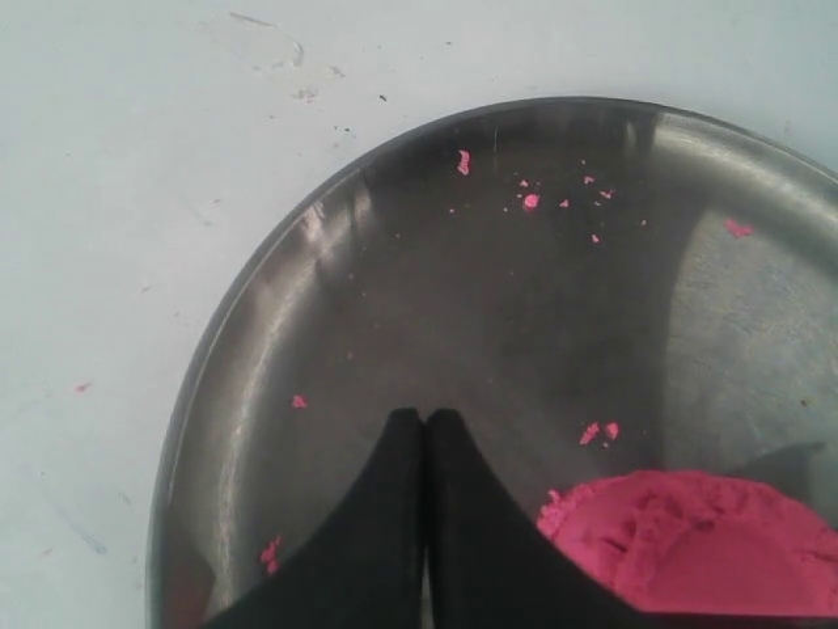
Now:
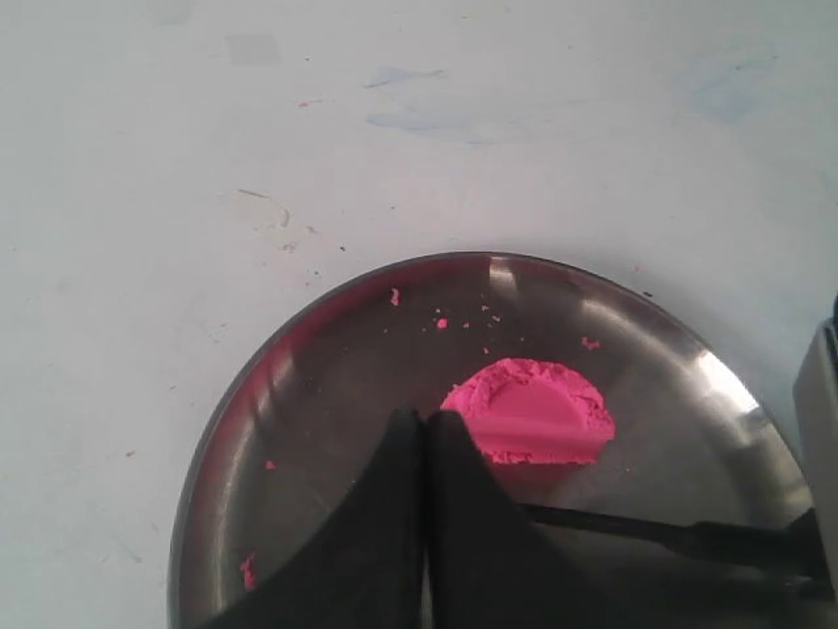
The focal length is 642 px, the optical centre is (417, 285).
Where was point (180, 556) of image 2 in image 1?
[165, 544]
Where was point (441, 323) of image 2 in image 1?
[530, 200]
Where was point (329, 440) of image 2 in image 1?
[382, 366]
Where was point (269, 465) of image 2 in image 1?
[296, 402]
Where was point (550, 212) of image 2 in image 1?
[663, 54]
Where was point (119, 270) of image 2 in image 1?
[60, 121]
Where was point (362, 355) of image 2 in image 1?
[421, 244]
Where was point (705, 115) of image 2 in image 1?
out of view
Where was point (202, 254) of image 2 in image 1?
[181, 102]
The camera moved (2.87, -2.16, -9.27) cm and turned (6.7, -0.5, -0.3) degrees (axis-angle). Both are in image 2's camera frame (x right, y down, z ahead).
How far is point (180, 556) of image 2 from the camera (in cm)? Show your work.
Same point in image 1: (165, 544)
Lens distortion: small
Corrected for the turn = (165, 544) rotated by (-6.7, 0.5, 0.3) degrees = (156, 634)
Disparity in y = 634 - 556 = 78 px
Pixels from centre = 634 - 285 = 349 px
Depth = (focal length * move down - pixels from centre * move ahead) / disparity = (642 * (-2.16) - 349 * (-9.27)) / 78 = (-1386.72 - (-3235.23)) / 78 = 1848.51 / 78 = 23.7 cm
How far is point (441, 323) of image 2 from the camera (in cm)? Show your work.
Same point in image 1: (530, 200)
Lens distortion: small
Corrected for the turn = (530, 200) rotated by (-6.7, 0.5, 0.3) degrees = (535, 276)
Disparity in x = 535 - 441 = 94 px
Pixels from centre = 535 - 417 = 118 px
Depth = (focal length * move right - pixels from centre * move ahead) / disparity = (642 * 2.87 - 118 * (-9.27)) / 94 = (1842.54 - (-1093.86)) / 94 = 2936.4 / 94 = 31.2 cm
